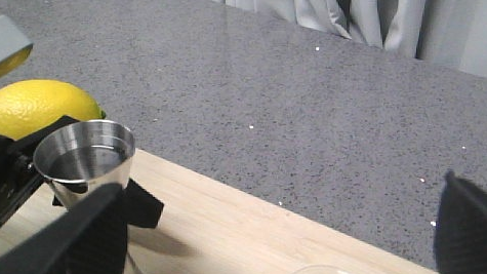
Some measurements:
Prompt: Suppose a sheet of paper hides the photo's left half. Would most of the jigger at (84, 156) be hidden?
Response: yes

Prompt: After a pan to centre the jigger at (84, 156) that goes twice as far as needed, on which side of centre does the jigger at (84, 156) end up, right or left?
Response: right

